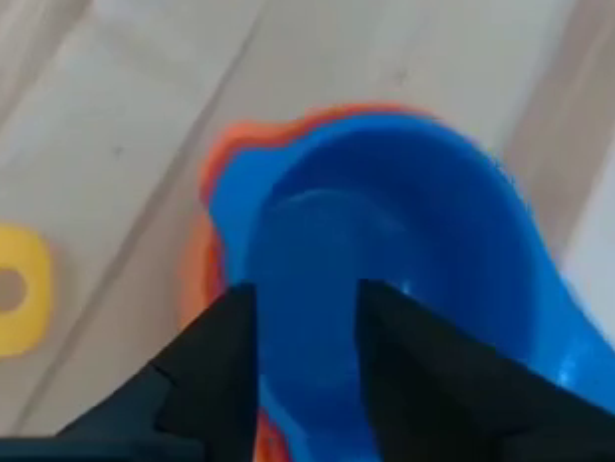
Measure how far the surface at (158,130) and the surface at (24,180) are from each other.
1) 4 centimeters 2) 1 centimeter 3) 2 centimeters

1

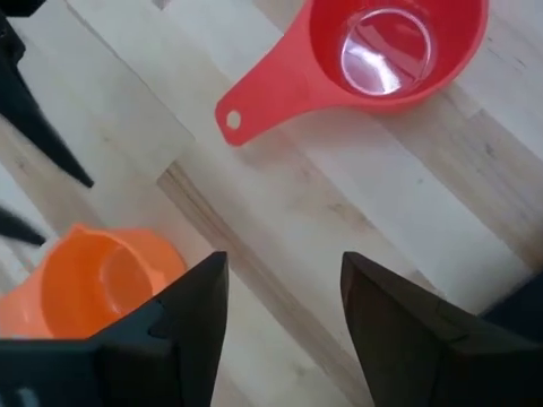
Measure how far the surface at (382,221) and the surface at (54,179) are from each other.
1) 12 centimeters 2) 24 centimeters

2

